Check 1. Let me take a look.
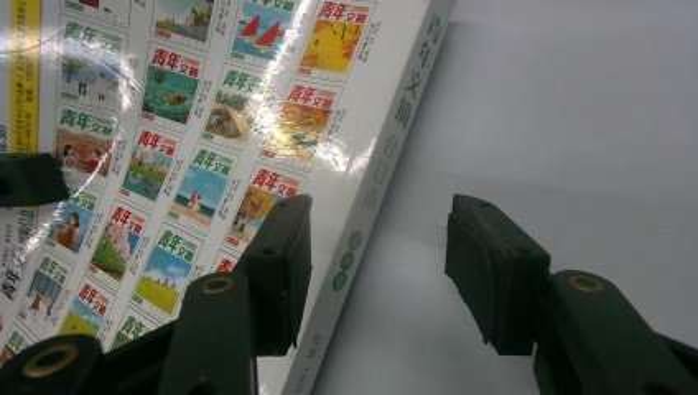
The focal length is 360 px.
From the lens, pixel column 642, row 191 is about 105 millimetres away.
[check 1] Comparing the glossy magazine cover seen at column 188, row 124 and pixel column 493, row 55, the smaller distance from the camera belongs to pixel column 493, row 55.
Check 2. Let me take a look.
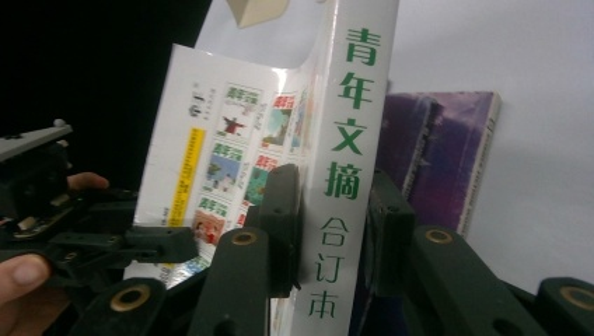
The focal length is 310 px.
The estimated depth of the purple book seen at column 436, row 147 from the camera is 137 millimetres.
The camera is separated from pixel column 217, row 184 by 188 millimetres.
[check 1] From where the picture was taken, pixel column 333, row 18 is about 146 millimetres away.
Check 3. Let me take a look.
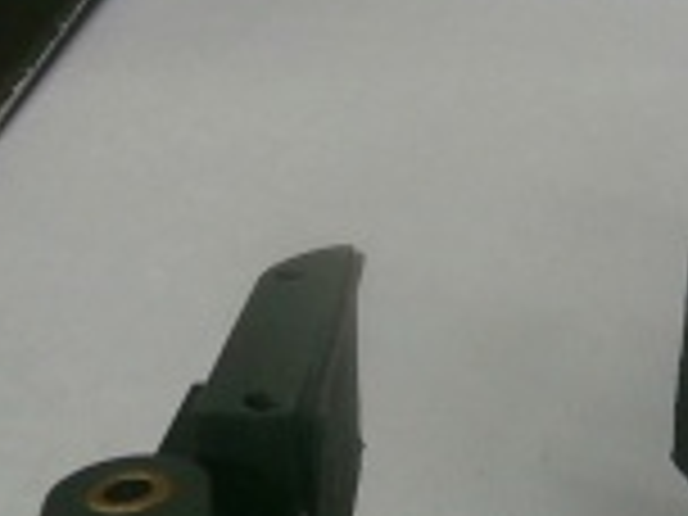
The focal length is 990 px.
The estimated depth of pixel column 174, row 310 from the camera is 189 millimetres.
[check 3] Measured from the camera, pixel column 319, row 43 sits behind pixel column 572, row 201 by 59 millimetres.
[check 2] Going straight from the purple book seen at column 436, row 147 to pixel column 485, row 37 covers 61 millimetres.
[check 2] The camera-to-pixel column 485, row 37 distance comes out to 145 millimetres.
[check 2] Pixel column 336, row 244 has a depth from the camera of 87 millimetres.
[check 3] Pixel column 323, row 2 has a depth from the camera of 239 millimetres.
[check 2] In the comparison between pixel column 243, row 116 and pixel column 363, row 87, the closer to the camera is pixel column 363, row 87.
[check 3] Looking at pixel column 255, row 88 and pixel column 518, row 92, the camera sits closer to pixel column 518, row 92.
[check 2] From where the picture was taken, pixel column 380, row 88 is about 84 millimetres away.
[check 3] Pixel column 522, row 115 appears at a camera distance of 188 millimetres.
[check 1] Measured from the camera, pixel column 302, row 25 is 151 millimetres away.
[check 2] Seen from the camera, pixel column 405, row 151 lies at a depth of 143 millimetres.
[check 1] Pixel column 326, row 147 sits 133 millimetres from the camera.
